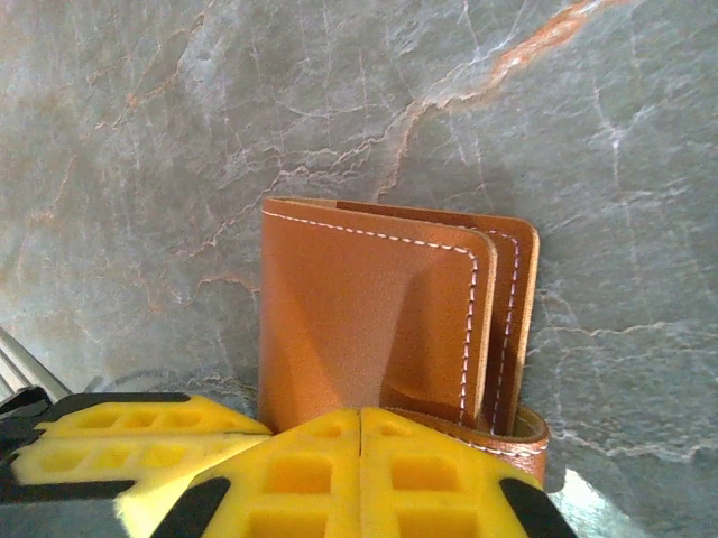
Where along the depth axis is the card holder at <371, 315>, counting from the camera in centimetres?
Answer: 10.1 centimetres
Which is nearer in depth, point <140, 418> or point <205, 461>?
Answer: point <205, 461>
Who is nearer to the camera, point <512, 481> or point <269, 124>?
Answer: point <512, 481>
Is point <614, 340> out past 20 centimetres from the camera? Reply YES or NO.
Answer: NO
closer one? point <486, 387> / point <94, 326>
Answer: point <486, 387>
